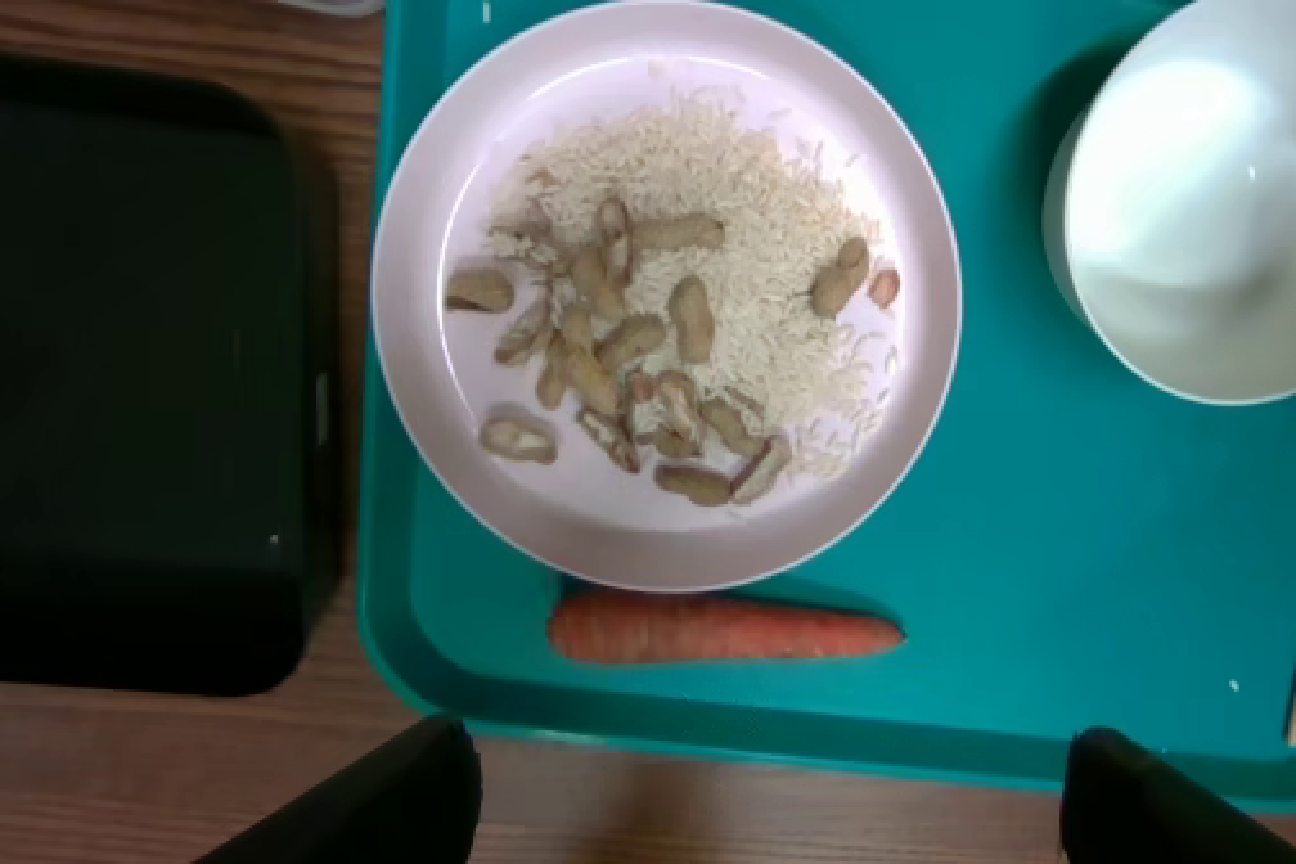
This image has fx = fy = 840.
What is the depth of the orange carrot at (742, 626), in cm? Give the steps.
Physical size ≈ 12.4 cm
Opposite edges: (551, 626), (893, 626)
Size in pixels = 893 - 551 = 342 px
Depth = focal length * physical size / size in pixels = 840 * 12.4 / 342 = 30.5 cm
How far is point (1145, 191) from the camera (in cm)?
28.3
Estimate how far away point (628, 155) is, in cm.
26.2
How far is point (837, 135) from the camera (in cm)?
26.6
